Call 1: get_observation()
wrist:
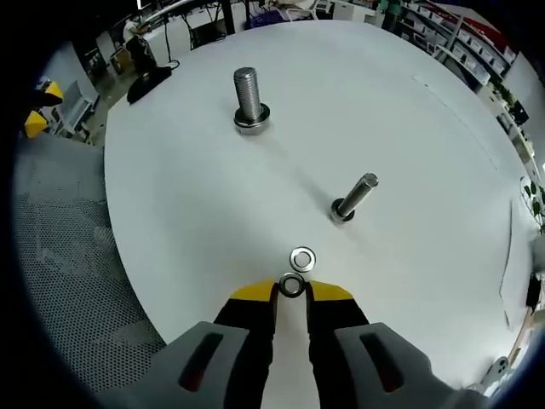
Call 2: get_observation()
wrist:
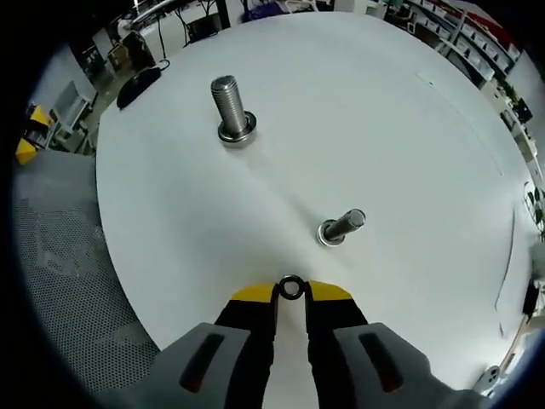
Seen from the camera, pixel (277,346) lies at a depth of 107 mm.
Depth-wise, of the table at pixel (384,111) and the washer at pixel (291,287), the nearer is the washer.
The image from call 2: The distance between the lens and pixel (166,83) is 212 mm.
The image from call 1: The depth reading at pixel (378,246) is 130 mm.
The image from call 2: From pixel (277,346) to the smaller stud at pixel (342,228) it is 105 mm.
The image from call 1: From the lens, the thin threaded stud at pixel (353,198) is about 102 mm away.
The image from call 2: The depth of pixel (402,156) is 153 mm.
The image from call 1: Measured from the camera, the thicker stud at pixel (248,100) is 136 mm away.
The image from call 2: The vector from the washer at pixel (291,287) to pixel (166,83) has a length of 355 mm.
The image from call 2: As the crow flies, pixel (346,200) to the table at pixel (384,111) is 136 mm.
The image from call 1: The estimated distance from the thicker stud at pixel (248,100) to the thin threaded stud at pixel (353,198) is 117 mm.
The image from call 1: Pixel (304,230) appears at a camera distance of 137 mm.
